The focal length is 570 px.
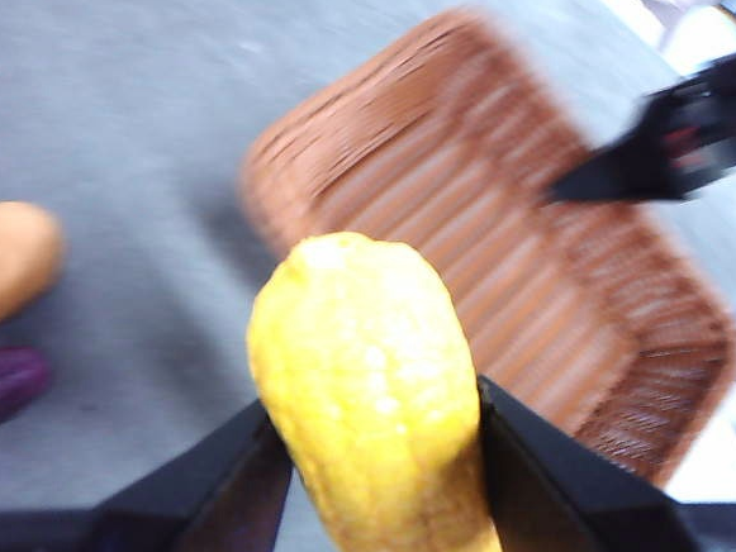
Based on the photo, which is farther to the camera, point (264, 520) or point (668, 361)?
point (668, 361)

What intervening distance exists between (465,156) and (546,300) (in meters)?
0.128

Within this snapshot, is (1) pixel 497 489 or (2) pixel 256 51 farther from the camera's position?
(2) pixel 256 51

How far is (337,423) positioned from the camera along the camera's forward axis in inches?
3.77

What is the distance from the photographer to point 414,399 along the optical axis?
0.317 ft

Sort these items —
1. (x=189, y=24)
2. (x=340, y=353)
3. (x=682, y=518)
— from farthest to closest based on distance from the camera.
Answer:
(x=189, y=24)
(x=340, y=353)
(x=682, y=518)

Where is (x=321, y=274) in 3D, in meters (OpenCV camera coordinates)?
(-0.008, 0.000, 0.099)

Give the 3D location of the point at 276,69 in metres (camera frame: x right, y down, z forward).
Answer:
(-0.090, -0.206, 0.579)

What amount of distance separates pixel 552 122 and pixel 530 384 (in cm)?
18.7

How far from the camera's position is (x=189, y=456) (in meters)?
0.092

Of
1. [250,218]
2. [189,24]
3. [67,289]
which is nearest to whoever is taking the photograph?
[67,289]

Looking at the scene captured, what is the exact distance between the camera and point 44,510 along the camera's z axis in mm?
81

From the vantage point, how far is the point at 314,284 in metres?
0.098

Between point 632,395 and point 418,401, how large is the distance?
0.367m

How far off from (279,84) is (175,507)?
539 millimetres

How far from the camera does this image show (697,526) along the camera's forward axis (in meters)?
0.074

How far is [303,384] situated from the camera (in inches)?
3.74

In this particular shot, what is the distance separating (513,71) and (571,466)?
0.366 m

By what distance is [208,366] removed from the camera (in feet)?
1.311

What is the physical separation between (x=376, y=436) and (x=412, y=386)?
1.0 centimetres

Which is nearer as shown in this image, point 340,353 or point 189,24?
point 340,353

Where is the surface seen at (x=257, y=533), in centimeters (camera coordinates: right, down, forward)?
(-1.9, 4.5, 10.0)

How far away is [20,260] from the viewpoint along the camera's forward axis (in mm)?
353
